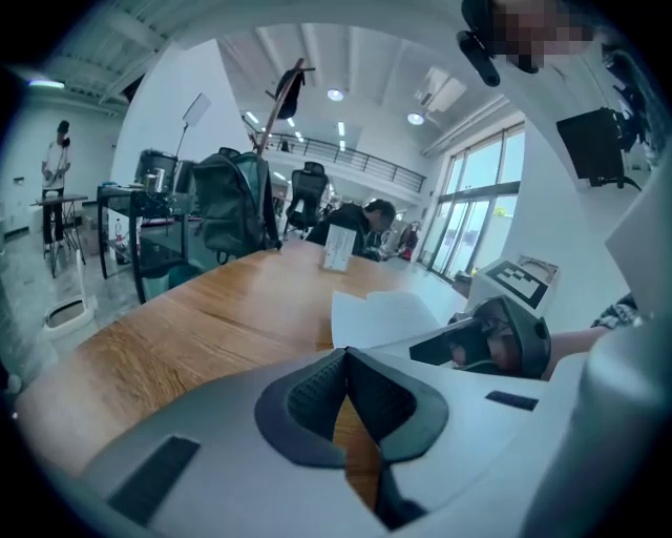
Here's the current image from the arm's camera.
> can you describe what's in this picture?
it's a fisheye view over a wooden table in a bright, high-ceilinged office, with a dark gripper up front, a backpack, some papers and a few people around.
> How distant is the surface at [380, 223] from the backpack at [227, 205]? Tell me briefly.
Best guess: 98.3 cm.
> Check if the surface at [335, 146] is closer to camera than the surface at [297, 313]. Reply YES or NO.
NO
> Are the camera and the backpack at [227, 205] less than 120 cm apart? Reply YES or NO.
YES
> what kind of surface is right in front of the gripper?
a wooden tabletop
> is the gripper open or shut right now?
it looks open at the near end, though the tips come together at the far end.
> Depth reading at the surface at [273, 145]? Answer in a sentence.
The surface at [273, 145] sits about 505.3 cm away.
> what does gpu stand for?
graphics processing unit
